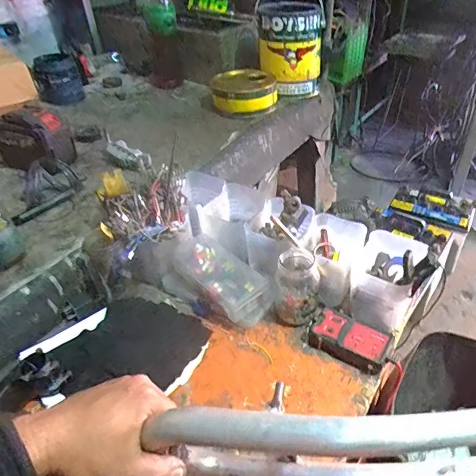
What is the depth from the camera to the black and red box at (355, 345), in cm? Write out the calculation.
Edge pixels: (309, 327), (387, 360)
Actual size across the line of sight ≈ 11.7 cm
Size in the image = √((387 - 309)² + (360 - 327)²) = 85 px
Focal length ≈ 410 px
Distance from the camera = focal length · actual size / size in the image = 410 · 11.7 / 85 = 56.4 cm
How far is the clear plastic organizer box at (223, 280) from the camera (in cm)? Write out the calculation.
Edge pixels: (179, 243), (266, 313)
Actual size across the line of sight ≈ 17.1 cm
Size in the image = √((266 - 179)² + (313 - 243)²) = 112 px
Distance from the camera = focal length · actual size / size in the image = 410 · 17.1 / 112 = 62.6 cm
